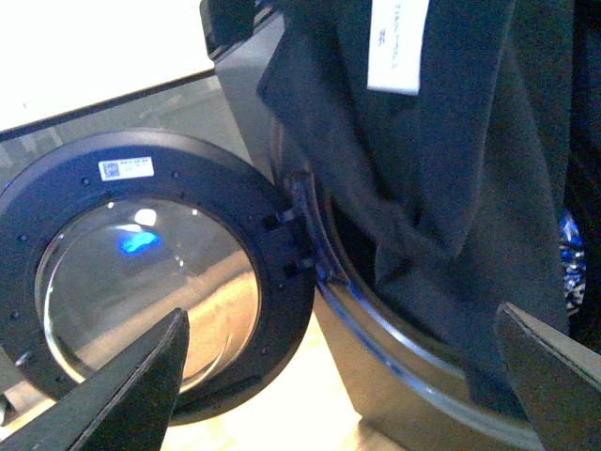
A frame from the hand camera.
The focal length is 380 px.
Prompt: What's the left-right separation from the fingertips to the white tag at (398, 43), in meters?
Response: Right 0.035 meters

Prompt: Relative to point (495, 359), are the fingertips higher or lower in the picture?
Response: Higher

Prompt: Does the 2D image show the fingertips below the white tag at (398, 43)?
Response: Yes

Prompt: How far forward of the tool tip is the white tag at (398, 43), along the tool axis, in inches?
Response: 4.2 inches

